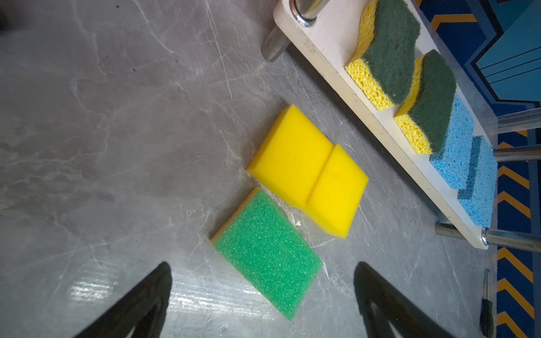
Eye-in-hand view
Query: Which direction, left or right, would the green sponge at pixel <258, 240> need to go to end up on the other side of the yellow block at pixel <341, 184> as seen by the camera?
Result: right
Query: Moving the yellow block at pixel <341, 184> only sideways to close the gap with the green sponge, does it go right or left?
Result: left
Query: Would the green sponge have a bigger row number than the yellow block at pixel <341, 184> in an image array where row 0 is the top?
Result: yes
